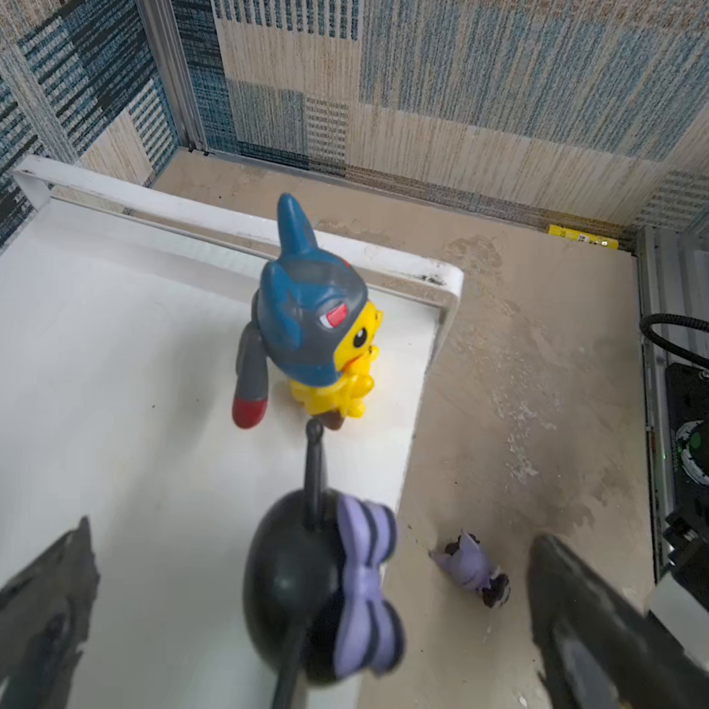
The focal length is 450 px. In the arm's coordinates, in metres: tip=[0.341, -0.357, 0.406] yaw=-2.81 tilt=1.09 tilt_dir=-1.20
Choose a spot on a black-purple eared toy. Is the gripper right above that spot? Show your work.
Black-purple eared toy: pixel (293, 596)
Spot straight below the gripper: (309, 562)
Offset right in the image ≈ -0.003 m
Offset up in the image ≈ -0.005 m
Image right, in the arm's axes = (cos(yaw), sin(yaw)) = (cos(-2.81), sin(-2.81)) = (-0.946, -0.326)
Image up, in the arm's axes = (-sin(yaw), cos(yaw)) = (0.326, -0.946)
Move = offset right × image right + offset up × image up = -0.003 × (-0.946, -0.326) + (-0.005) × (0.326, -0.946) = (0.001, 0.006) m
Target = tip + move = (0.341, -0.357) + (0.001, 0.006) = (0.342, -0.351) m
Distance to move = √(0.001² + 0.006²) = 0.006 m
Lined up (within 0.02 m)? 0.006 < 0.02, so yes
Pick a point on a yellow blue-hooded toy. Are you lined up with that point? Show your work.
Yellow blue-hooded toy: pixel (316, 336)
Spot straight below the gripper: (309, 562)
Offset right in the image ≈ 0.002 m
Offset up in the image ≈ 0.051 m
Image right, in the arm's axes = (cos(yaw), sin(yaw)) = (cos(-2.81), sin(-2.81)) = (-0.946, -0.326)
Image up, in the arm's axes = (-sin(yaw), cos(yaw)) = (0.326, -0.946)
Move = offset right × image right + offset up × image up = 0.002 × (-0.946, -0.326) + 0.051 × (0.326, -0.946) = (0.015, -0.049) m
Target = tip + move = (0.341, -0.357) + (0.015, -0.049) = (0.356, -0.406) m
Distance to move = √(0.015² + (-0.049)²) = 0.051 m
Lined up (within 0.02 m)? 0.051 ≥ 0.02, so no
